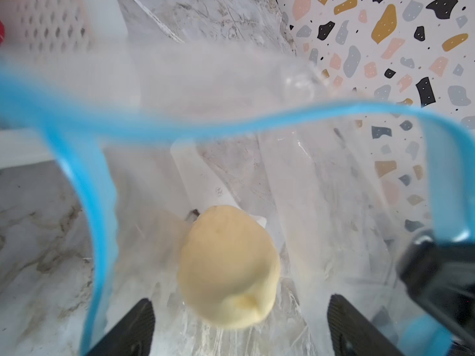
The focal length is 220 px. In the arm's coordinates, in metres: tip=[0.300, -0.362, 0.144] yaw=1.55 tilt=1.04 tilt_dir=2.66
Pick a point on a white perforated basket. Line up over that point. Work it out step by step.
White perforated basket: at (60, 18)
Going straight down, the gripper lands at: (192, 307)
Offset right in the picture ≈ -0.100 m
Offset up in the picture ≈ 0.158 m
Picture right, in the arm's axes = (cos(yaw), sin(yaw)) = (cos(1.55), sin(1.55)) = (0.021, 1.000)
Picture up, in the arm's axes = (-sin(yaw), cos(yaw)) = (-1.000, 0.021)
Move = offset right · picture right + offset up · picture up = -0.100 · (0.021, 1.000) + 0.158 · (-1.000, 0.021) = (-0.160, -0.097) m
Target = tip + move = (0.300, -0.362) + (-0.160, -0.097) = (0.140, -0.459) m
Distance to move = √((-0.160)² + (-0.097)²) = 0.187 m
Lined up to begin with (within 0.02 m)? 0.187 ≥ 0.02, so no
